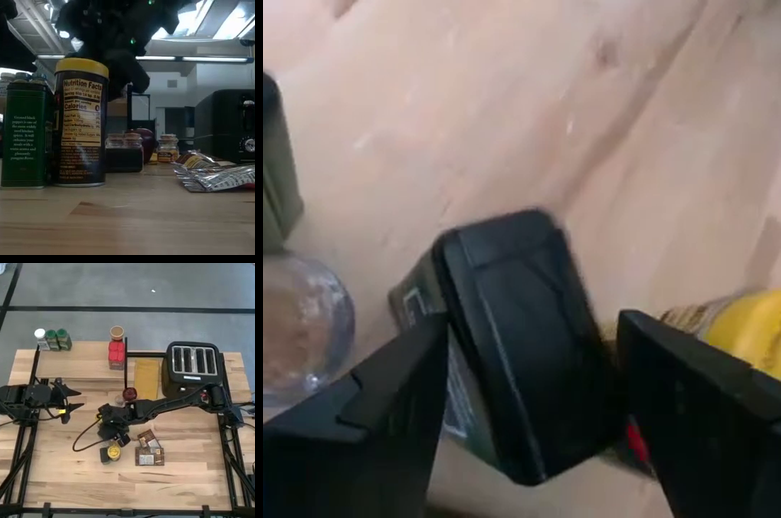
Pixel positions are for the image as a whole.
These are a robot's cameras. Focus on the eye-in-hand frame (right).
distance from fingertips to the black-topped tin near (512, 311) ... 1.6 cm
